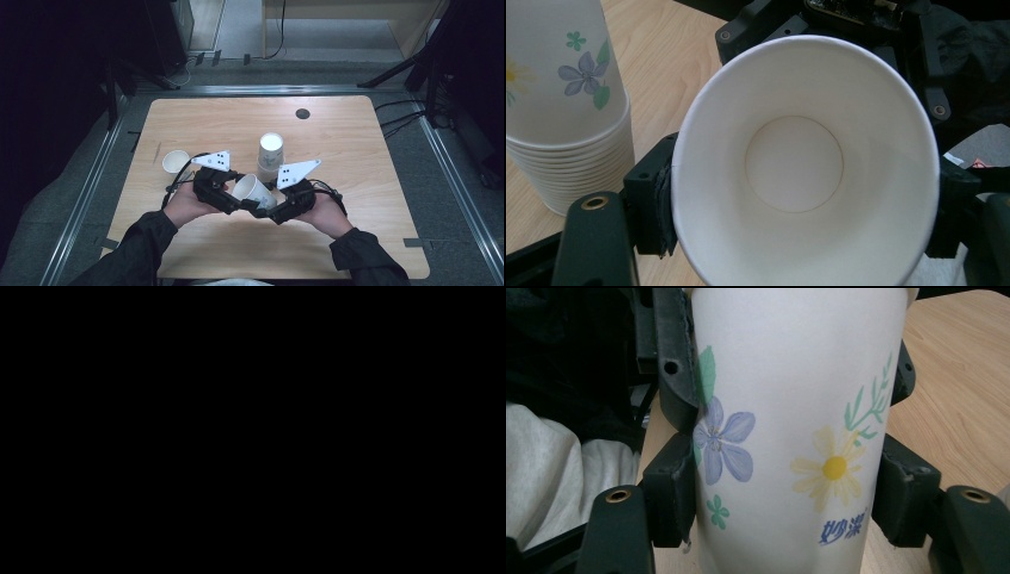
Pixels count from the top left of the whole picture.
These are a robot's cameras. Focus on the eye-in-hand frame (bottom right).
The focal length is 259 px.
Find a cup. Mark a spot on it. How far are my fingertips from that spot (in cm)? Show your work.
Where the fingertips would meet: at (777, 450), depth ≈ 11.2 cm
Cup: at (786, 425), depth ≈ 5.7 cm
Forward = object depth - fingertip depth = 5.7 - 11.2 = -5.5 cm
Right of the fingertips ≈ -0.3 cm
Down from the fingertips ≈ -1.0 cm
Total distance = √(forward² + right² + down²) = √((-5.5)² + (-0.3)² + (-1.0)²) = 5.6 cm
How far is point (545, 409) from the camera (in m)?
0.266
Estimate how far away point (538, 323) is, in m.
0.245
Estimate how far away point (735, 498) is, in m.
0.064
